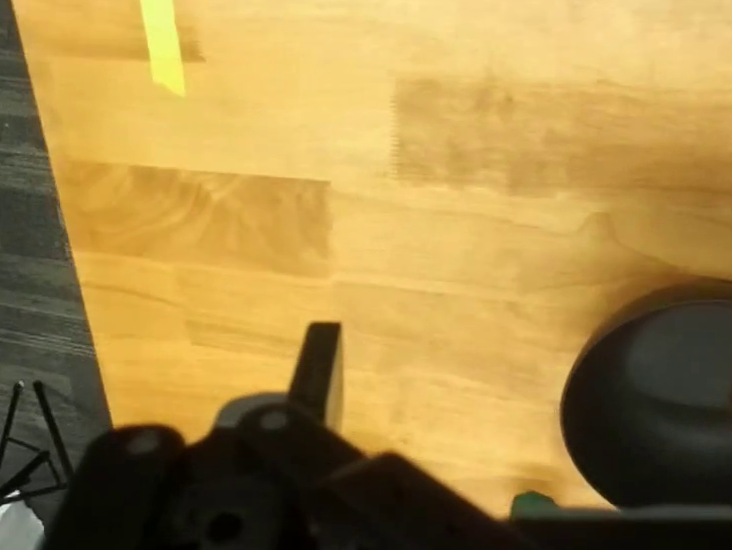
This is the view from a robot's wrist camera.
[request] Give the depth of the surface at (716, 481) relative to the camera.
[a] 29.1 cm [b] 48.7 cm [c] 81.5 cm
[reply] [b] 48.7 cm
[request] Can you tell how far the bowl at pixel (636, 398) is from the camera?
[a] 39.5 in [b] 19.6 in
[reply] [b] 19.6 in
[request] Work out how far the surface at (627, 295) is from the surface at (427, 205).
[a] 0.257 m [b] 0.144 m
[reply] [b] 0.144 m
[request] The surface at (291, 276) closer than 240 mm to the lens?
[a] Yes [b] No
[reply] [b] No
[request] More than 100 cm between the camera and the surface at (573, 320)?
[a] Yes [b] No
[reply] [b] No
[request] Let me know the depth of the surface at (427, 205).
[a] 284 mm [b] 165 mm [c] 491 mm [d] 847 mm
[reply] [c] 491 mm
